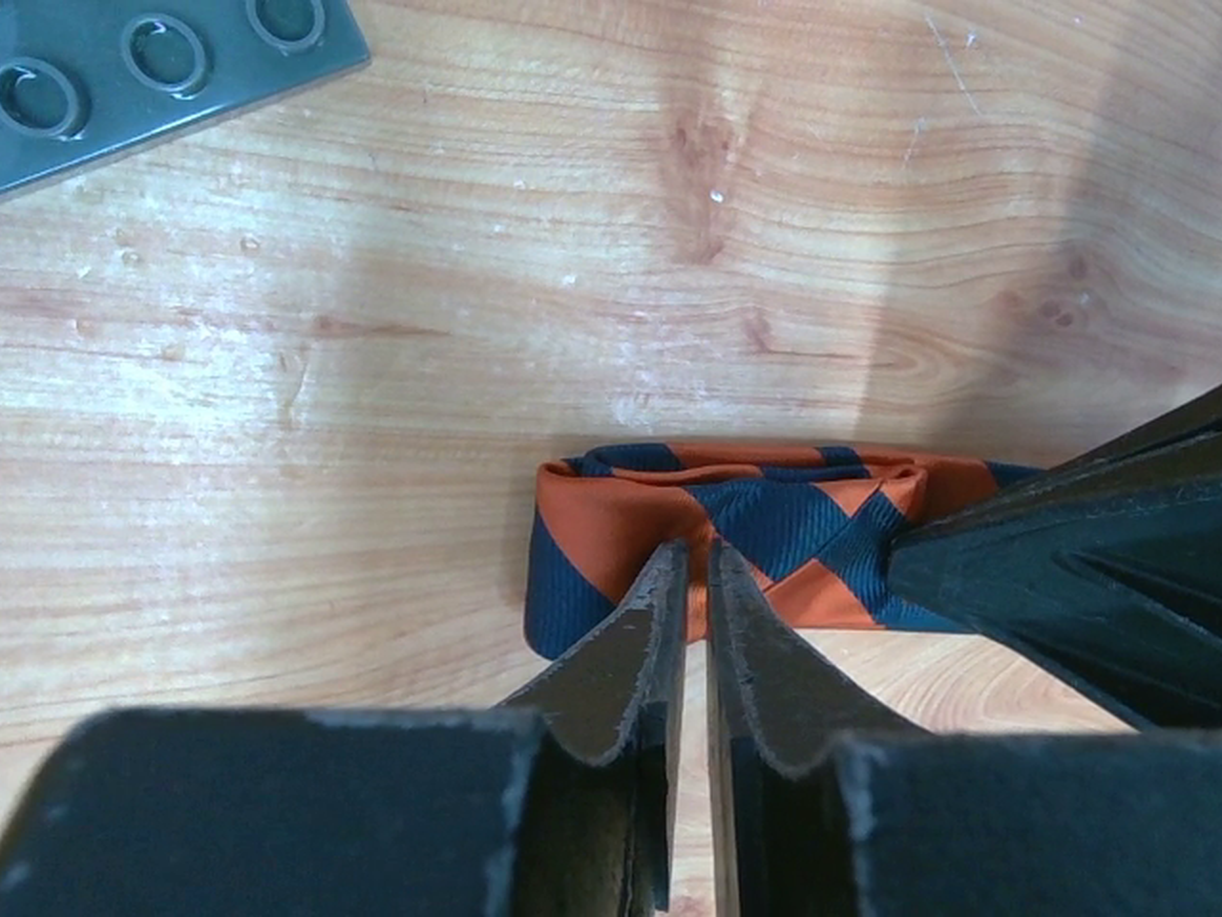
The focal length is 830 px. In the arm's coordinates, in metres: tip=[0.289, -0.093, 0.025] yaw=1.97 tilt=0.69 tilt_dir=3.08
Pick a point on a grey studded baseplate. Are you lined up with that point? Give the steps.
Grey studded baseplate: at (29, 85)
Going straight down, the gripper lands at: (664, 528)
Gap right in the image ≈ -0.088 m
Gap up in the image ≈ 0.074 m
Image right, in the arm's axes = (cos(yaw), sin(yaw)) = (cos(1.97), sin(1.97)) = (-0.389, 0.921)
Image up, in the arm's axes = (-sin(yaw), cos(yaw)) = (-0.921, -0.389)
Move = gap right × image right + gap up × image up = -0.088 × (-0.389, 0.921) + 0.074 × (-0.921, -0.389) = (-0.034, -0.110) m
New position = tip + move = (0.289, -0.093) + (-0.034, -0.110) = (0.255, -0.203) m
Length of the move = √((-0.034)² + (-0.110)²) = 0.115 m
Lined up (within 0.02 m)? 0.115 ≥ 0.02, so no
